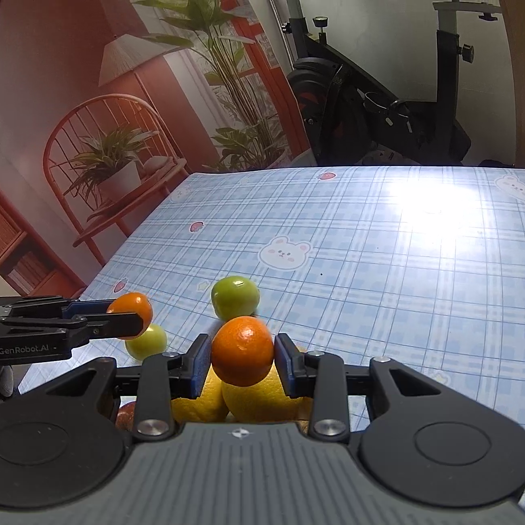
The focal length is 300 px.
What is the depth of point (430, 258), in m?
0.262
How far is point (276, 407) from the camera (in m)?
0.187
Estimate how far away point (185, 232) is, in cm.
50.5
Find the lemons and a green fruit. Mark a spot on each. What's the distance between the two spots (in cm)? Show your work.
Lemons: at (259, 394), depth: about 19.0 cm
Green fruit: at (235, 297), depth: about 29.4 cm
Offset across the image: about 5.9 cm
Depth offset = 29.4 - 19.0 = 10.4 cm
Distance = sqrt(offset across the image^2 + depth offset^2) = sqrt(5.9^2 + 10.4^2) = 12.0 cm
